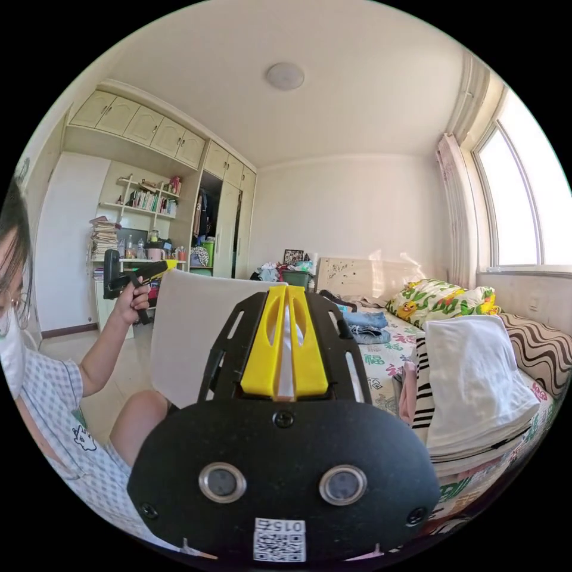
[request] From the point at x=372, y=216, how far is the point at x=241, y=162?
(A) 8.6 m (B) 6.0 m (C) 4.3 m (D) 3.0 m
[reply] D
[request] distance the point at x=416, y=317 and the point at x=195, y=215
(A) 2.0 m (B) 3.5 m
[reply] B
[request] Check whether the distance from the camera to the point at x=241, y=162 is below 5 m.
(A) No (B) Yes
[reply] B
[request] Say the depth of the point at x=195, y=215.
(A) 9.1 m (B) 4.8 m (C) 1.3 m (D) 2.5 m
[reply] D
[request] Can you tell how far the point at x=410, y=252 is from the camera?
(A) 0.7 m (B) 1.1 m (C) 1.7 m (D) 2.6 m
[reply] D
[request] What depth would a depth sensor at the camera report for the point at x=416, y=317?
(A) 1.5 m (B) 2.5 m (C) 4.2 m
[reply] A
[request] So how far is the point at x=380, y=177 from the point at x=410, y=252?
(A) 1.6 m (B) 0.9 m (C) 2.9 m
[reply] A
